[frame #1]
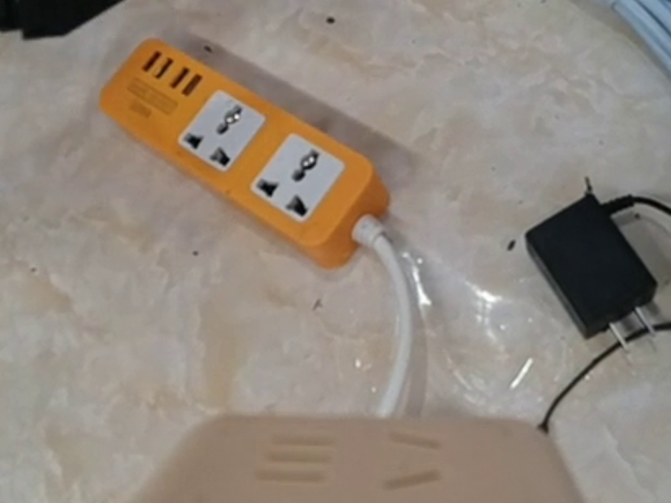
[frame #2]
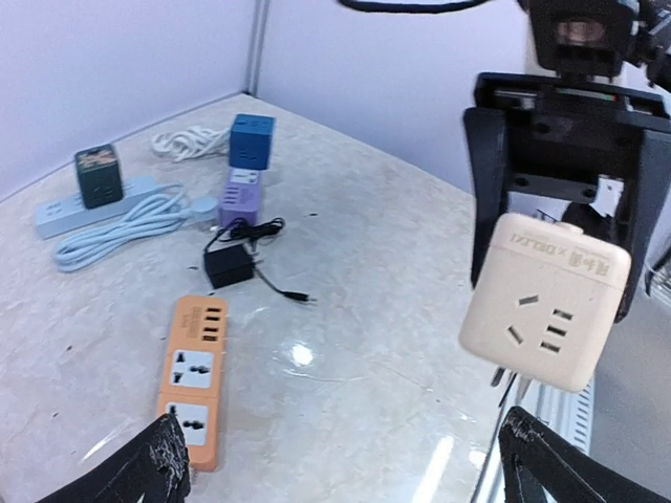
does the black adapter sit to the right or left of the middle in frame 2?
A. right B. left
B
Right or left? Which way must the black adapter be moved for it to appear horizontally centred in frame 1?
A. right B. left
B
